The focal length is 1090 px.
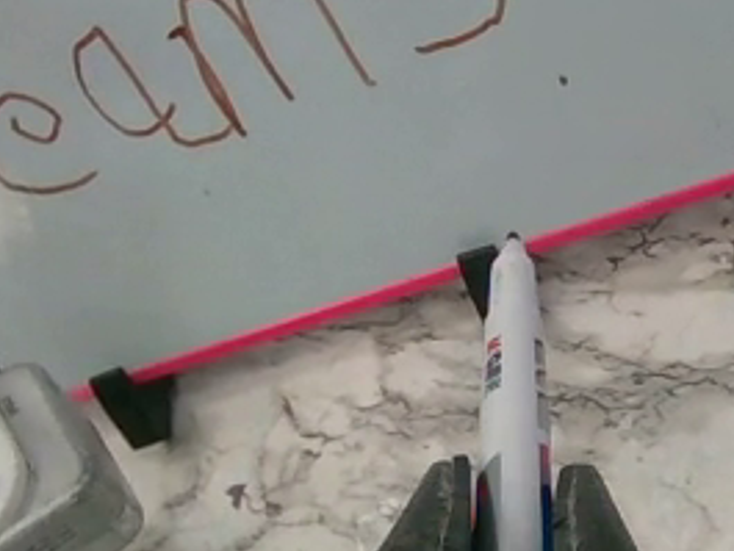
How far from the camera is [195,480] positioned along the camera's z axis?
0.406m

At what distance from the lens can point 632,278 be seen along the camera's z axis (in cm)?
35.2

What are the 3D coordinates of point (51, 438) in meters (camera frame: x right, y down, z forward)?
(-0.061, 0.033, 0.229)

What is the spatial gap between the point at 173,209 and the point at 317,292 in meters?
0.052

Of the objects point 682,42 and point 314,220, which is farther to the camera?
point 314,220

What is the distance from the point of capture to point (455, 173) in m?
0.337

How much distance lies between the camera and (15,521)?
222 millimetres

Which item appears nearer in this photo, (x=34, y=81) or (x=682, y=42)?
(x=682, y=42)

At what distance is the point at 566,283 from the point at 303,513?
0.392 ft

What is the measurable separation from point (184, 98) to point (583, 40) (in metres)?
0.118

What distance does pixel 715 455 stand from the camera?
314 millimetres

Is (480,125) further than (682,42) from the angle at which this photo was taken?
Yes

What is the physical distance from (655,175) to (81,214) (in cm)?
18.1

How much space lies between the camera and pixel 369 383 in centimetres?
38.6

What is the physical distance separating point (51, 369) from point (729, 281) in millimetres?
240

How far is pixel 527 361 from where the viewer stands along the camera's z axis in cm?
16.5

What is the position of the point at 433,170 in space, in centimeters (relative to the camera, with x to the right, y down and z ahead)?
(2.1, -3.2, 33.8)

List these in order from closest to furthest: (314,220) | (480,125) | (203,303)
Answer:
1. (480,125)
2. (314,220)
3. (203,303)

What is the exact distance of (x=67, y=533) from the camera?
0.751 ft

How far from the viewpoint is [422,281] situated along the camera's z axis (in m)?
0.364

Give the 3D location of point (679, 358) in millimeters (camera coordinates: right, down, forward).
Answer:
(98, 26, 332)

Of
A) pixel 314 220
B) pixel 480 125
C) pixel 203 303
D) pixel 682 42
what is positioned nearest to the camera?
pixel 682 42
